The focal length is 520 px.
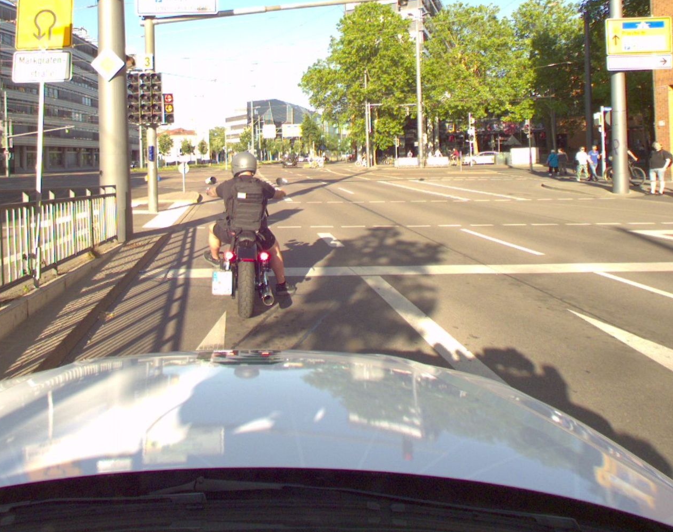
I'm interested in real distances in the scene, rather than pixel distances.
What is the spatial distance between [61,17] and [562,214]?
41.7ft

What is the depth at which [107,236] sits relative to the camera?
7426 millimetres

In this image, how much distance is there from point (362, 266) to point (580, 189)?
54.8ft

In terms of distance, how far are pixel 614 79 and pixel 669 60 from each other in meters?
17.8

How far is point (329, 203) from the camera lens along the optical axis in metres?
16.8

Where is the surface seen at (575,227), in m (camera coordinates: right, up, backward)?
(4.70, 0.88, -11.75)

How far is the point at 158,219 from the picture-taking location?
1200 cm

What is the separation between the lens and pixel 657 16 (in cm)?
2281

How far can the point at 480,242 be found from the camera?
9710mm

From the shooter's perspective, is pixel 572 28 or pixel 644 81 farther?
pixel 572 28

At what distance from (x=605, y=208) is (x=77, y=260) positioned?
14.1 metres

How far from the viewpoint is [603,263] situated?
8.09m

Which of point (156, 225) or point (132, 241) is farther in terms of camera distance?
point (156, 225)

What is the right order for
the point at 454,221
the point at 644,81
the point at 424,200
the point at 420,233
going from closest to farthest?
1. the point at 420,233
2. the point at 454,221
3. the point at 424,200
4. the point at 644,81

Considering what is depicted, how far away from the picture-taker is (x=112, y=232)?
801 centimetres

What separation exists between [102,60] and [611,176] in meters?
21.5

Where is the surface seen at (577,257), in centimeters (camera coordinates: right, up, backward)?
(332, 20, -837)

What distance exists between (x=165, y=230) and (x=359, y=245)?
3850 mm

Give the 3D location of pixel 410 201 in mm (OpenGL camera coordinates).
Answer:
(2269, 2129, -17604)

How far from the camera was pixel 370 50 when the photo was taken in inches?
2330

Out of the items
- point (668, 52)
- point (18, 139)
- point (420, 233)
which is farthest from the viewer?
point (18, 139)

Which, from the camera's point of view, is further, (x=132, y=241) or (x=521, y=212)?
(x=521, y=212)

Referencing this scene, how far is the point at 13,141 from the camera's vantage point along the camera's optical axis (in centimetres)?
6492
